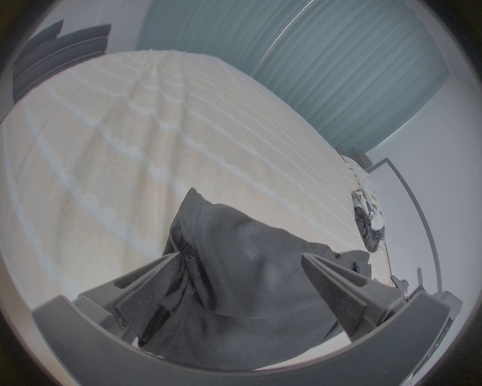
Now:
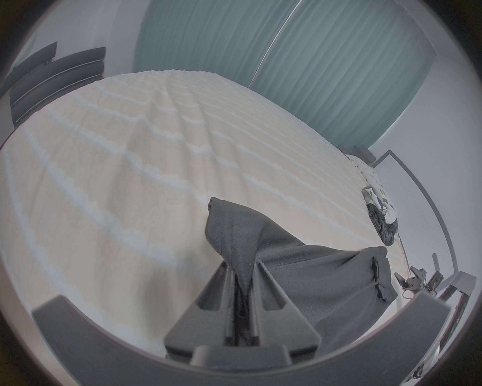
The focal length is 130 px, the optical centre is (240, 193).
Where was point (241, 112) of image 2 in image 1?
[231, 97]
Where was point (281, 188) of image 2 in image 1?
[252, 173]
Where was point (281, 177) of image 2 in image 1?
[255, 163]
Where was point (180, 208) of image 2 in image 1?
[133, 179]
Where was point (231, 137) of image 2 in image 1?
[209, 118]
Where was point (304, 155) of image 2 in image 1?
[291, 146]
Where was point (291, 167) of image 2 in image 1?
[270, 155]
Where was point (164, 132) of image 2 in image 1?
[139, 108]
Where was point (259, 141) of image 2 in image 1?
[241, 125]
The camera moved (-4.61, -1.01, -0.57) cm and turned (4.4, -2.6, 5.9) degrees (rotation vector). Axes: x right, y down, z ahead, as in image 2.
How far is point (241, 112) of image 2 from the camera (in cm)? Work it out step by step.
In image 1: (231, 97)
Lens distortion: too large to triangulate
Depth ≈ 39.0 cm
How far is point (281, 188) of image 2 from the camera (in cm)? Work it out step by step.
In image 1: (252, 173)
Lens distortion: small
With the camera's turn undone = (252, 173) rotated by (-4.4, 2.6, -5.9) degrees = (256, 182)
Parallax in x = 256 - 281 = -25 px
Pixels from centre = 256 - 240 = 16 px
Depth = (focal length * move right - pixels from centre * move ahead) / parallax = (130 * (-4.61) - 16 * (-0.57)) / (-25) = (-599.3 - (-9.12)) / (-25) = -590.18 / (-25) = 23.6 cm
